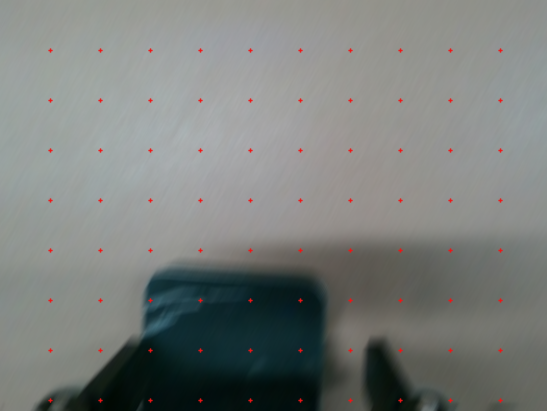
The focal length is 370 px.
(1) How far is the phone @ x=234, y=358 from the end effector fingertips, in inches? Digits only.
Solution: 0.7
